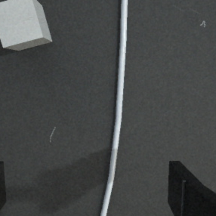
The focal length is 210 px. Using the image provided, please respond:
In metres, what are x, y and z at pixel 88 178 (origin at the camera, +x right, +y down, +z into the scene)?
(-0.014, 0.050, 0.156)

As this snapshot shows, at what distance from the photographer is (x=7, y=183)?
6.08 inches

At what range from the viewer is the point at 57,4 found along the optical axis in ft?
0.433

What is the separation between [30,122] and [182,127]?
105 mm

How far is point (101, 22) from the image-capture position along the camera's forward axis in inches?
5.32

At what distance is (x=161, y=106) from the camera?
14.7cm

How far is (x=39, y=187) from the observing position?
6.13 inches

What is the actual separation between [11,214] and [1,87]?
0.307 ft

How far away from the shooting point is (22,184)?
0.155 metres

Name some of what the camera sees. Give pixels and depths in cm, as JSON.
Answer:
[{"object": "cube", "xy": [21, 22], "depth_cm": 11.2}]

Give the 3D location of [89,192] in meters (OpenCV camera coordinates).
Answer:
(-0.013, 0.061, 0.158)

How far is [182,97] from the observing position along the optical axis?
14.6 cm

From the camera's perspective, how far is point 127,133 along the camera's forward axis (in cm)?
15.0
